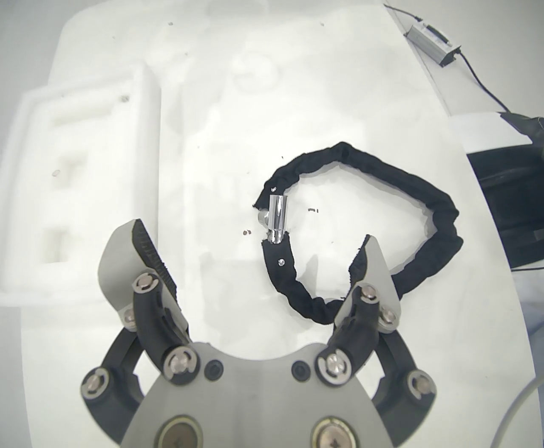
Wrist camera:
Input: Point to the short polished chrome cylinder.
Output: 277,216
